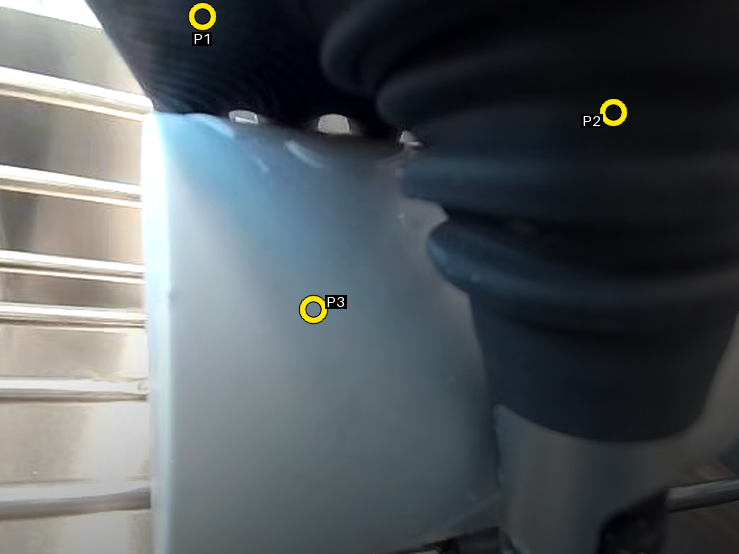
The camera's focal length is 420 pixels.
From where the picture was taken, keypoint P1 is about 0.06 m away.
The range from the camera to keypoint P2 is 0.05 m.
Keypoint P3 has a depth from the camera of 0.07 m.
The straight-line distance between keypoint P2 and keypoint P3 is 0.05 m.
